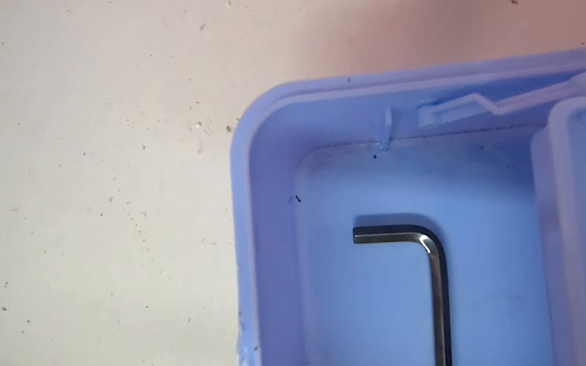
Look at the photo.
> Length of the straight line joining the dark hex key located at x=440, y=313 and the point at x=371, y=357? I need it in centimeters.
4
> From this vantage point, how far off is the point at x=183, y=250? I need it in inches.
9
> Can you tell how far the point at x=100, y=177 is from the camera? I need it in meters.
0.23
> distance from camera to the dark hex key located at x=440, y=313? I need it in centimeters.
18
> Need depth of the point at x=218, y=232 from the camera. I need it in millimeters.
215
